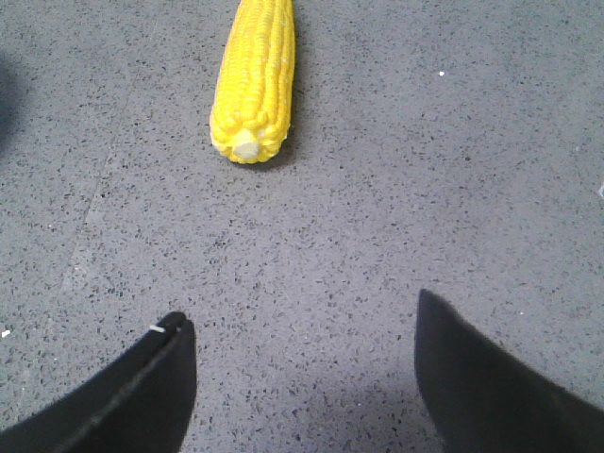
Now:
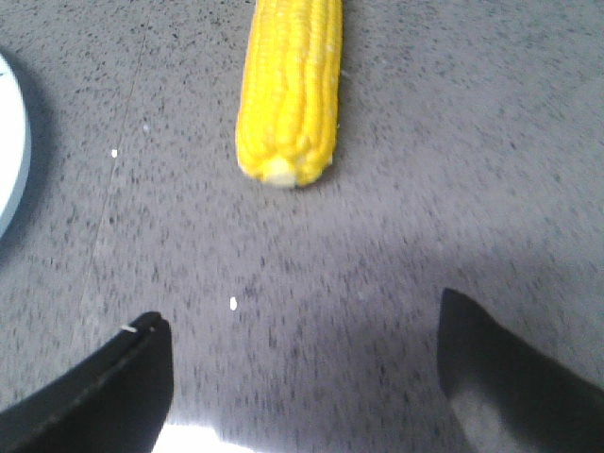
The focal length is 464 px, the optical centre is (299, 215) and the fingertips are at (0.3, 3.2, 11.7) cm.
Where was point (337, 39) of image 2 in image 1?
[291, 57]
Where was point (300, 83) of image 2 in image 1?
[261, 77]
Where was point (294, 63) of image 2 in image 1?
[257, 64]
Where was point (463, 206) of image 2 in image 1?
[394, 178]
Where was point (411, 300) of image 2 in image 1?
[354, 245]
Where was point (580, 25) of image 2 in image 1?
[481, 58]
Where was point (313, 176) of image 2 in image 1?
[273, 153]
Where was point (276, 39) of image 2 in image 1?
[243, 50]
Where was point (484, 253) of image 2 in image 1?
[412, 211]
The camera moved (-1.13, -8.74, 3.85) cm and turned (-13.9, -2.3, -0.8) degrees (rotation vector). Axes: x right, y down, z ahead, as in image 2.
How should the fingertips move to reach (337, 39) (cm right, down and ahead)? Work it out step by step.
Same point in image 1: (291, 57)
Lens distortion: small
Corrected for the turn = (291, 57) rotated by (13.9, 2.3, 0.8) degrees = (313, -83)
Parallax in y = -83 - 39 = -122 px
Pixels from centre = -83 - 215 = -298 px
Depth = (focal length · move down - pixels from centre · move ahead) / parallax = (464 · (-8.74) - (-298) · 3.85) / (-122) = (-4055.36 - (-1147.3)) / (-122) = -2908.06 / (-122) = 23.8 cm
Right of the camera = (x - centre x) · depth / focal length = (337 - 299) · 23.8 / 464 = 1.9 cm
Down from the camera = (y - centre y) · depth / focal length = (39 - 215) · 23.8 / 464 = -9.0 cm
From the fingertips = (right, down, depth) - fingertips = (1.9, -9.0, 23.8) - (0.3, 3.2, 11.7) = (1.6, -12.2, 12.1) cm
Is that point where the fingertips would close? no
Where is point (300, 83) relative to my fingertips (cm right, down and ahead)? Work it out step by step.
Same point in image 1: (261, 77)
Lens distortion: small
Corrected for the turn = (261, 77) rotated by (13.9, 2.3, 0.8) degrees = (280, -58)
Parallax in y = -58 - 83 = -141 px
Pixels from centre = -58 - 215 = -273 px
Depth = (focal length · move down - pixels from centre · move ahead) / parallax = (464 · (-8.74) - (-273) · 3.85) / (-141) = (-4055.36 - (-1051.05)) / (-141) = -3004.31 / (-141) = 21.3 cm
Right of the camera = (x - centre x) · depth / focal length = (300 - 299) · 21.3 / 464 = 0.0 cm
Down from the camera = (y - centre y) · depth / focal length = (83 - 215) · 21.3 / 464 = -6.1 cm
From the fingertips = (right, down, depth) - fingertips = (0.0, -6.1, 21.3) - (0.3, 3.2, 11.7) = (-0.3, -9.3, 9.6) cm
Is that point where the fingertips would close? no
